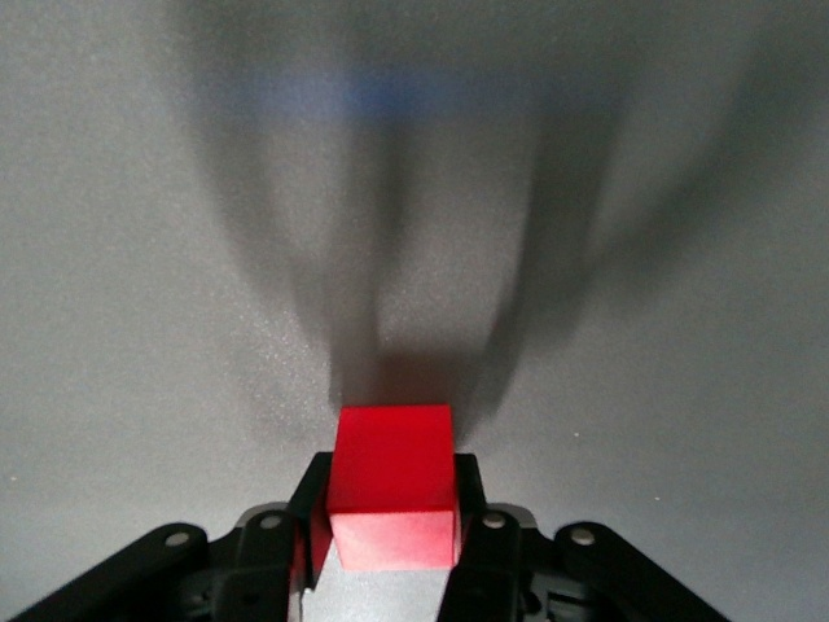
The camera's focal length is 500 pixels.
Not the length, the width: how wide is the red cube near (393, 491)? 3.4 cm.
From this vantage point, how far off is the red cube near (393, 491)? 13.3 cm.
